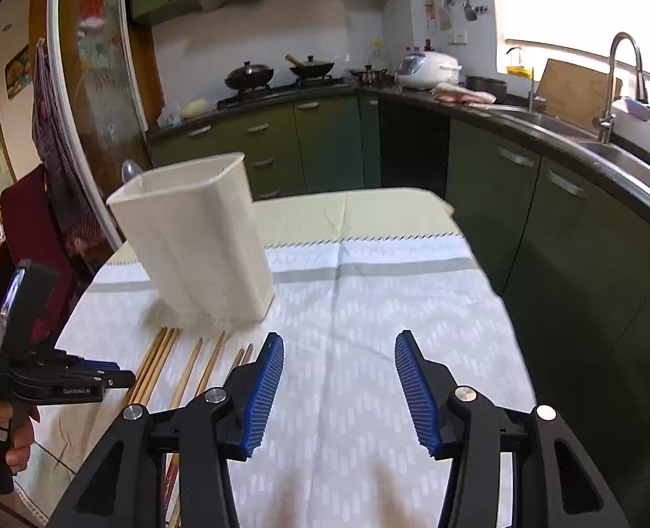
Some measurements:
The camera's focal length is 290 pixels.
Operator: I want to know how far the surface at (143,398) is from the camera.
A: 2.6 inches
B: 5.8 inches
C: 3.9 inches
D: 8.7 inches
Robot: D
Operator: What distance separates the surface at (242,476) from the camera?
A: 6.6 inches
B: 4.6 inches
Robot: A
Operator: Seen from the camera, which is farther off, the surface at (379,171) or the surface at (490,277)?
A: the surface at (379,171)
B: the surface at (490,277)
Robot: A
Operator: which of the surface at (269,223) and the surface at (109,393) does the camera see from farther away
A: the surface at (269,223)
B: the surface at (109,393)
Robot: A
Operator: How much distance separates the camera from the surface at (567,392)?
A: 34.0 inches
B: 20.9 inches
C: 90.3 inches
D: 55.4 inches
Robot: B
